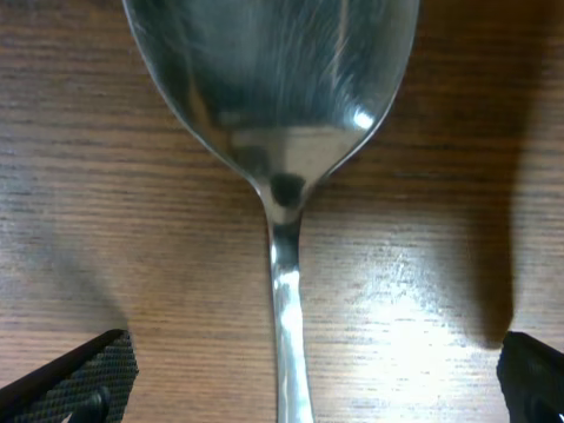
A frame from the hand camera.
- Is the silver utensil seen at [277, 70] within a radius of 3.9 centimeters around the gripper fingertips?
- No
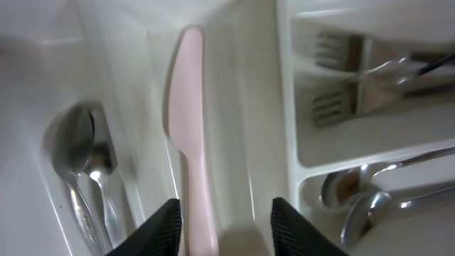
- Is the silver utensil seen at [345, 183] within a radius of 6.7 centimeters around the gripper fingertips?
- No
